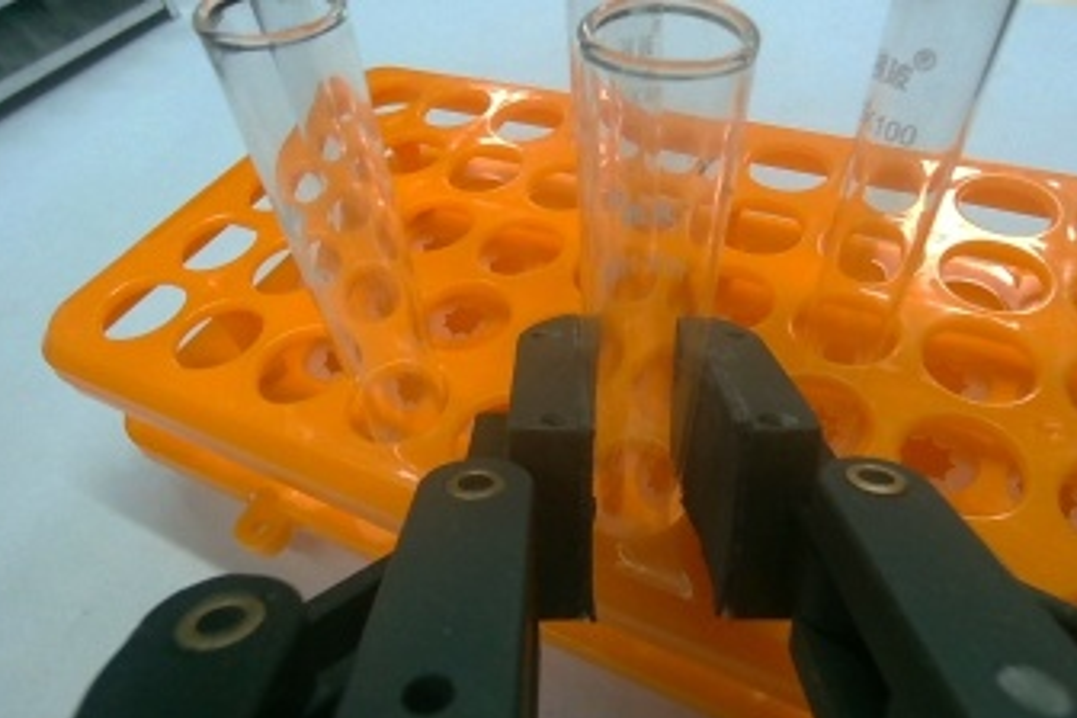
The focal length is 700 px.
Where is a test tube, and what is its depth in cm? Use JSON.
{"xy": [280, 43], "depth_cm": 6.9}
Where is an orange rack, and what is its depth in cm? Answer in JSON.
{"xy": [1062, 389], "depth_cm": 11.2}
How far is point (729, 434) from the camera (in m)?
0.078
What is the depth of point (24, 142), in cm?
29.7
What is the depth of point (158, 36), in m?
0.354
